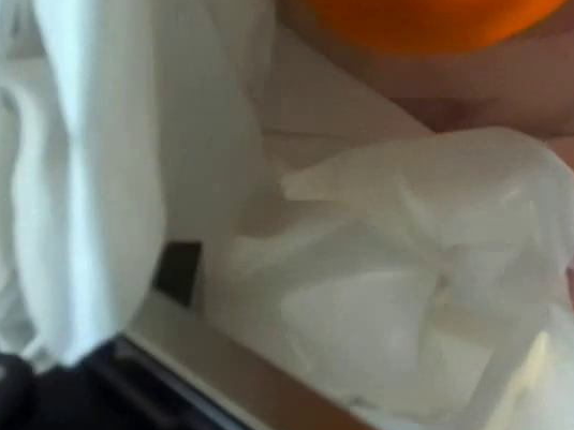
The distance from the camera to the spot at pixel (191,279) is 13.6 cm.
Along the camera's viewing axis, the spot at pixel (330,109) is 25.3 cm out.
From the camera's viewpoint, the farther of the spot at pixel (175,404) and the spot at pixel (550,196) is the spot at pixel (550,196).
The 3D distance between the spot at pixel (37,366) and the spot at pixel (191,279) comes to 2.9 cm.
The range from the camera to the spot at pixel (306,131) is 25.2 cm.
